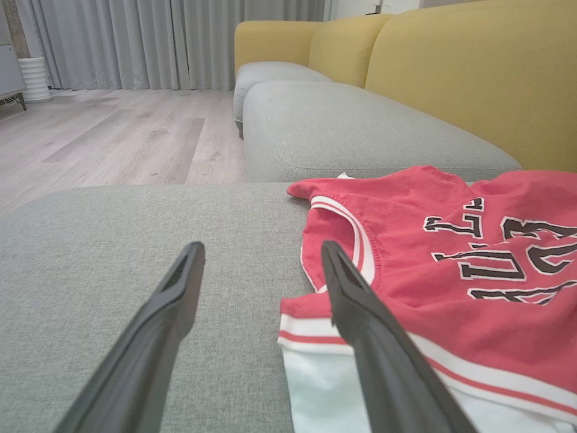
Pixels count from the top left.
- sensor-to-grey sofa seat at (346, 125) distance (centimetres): 68.5
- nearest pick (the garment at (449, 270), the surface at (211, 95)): garment at (449, 270)
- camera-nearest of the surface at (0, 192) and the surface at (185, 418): surface at (185, 418)
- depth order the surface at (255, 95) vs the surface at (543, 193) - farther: surface at (255, 95)
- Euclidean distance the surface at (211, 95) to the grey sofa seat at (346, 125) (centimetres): 270.4
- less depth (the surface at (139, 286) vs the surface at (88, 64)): surface at (139, 286)
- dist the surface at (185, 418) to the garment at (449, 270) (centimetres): 19.3
